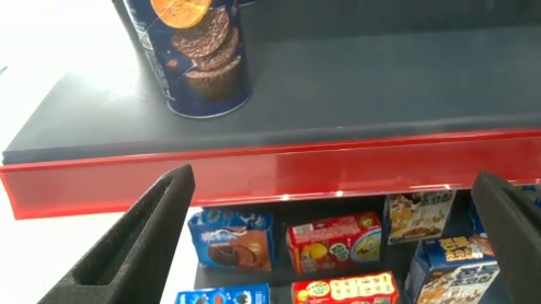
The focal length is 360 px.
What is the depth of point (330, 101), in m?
0.260
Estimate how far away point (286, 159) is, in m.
0.238
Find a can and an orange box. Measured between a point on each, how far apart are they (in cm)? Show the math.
Can: pixel (188, 28), depth ≈ 20.7 cm
Orange box: pixel (354, 300), depth ≈ 49.8 cm
Offset in the image plane ≈ 27.5 cm
Depth offset = 49.8 - 20.7 = 29.1 cm
Total distance = √(offset in the image plane² + depth offset²) = √(27.5² + 29.1²) = 40.0 cm
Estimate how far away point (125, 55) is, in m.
0.318
